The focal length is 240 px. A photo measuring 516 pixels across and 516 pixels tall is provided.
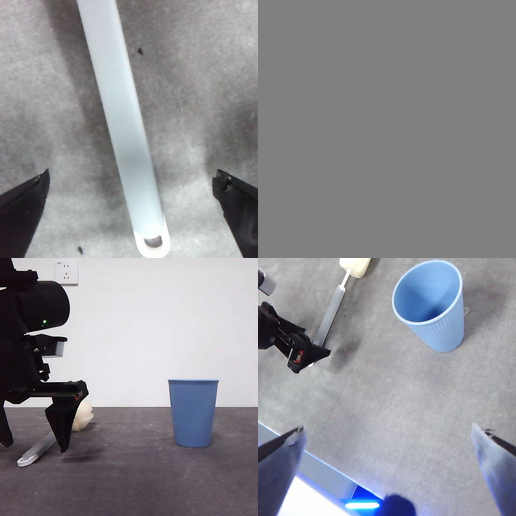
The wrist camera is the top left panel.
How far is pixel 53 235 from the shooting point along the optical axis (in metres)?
0.144

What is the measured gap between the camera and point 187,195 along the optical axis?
5.66 inches

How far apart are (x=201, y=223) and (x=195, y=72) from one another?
8.9 centimetres

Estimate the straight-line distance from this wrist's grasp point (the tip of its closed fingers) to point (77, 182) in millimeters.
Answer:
35

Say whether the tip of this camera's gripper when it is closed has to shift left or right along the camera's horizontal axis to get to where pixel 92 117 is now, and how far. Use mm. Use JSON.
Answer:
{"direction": "left", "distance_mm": 24}

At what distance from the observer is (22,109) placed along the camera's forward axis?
146mm

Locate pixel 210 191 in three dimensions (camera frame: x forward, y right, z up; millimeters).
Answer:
(144, 48, -37)

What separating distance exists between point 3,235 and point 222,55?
14.2 cm

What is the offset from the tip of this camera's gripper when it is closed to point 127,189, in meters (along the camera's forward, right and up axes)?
(0.002, -0.003, -0.006)

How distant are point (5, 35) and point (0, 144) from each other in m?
0.065

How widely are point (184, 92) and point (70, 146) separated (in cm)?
7.5

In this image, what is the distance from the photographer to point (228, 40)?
0.477ft

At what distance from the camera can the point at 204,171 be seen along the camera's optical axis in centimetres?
14.4

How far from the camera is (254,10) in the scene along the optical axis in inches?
5.75

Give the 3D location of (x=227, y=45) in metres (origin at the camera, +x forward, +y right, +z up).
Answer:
(0.145, 0.059, 0.050)

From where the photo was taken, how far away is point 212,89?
14.4 centimetres

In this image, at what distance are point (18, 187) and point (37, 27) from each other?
95 millimetres

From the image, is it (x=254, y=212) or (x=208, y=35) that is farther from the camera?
(x=208, y=35)

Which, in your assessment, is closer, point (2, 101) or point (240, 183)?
point (240, 183)

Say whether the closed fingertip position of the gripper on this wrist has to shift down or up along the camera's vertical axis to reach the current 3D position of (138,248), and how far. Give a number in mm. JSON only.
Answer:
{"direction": "down", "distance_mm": 44}

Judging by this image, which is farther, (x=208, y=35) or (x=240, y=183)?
(x=208, y=35)

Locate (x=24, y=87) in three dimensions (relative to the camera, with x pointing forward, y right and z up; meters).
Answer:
(0.147, -0.062, 0.024)

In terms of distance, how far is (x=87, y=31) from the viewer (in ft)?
0.419

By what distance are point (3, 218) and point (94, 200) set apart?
0.060 metres

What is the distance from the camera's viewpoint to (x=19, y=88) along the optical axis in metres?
0.147
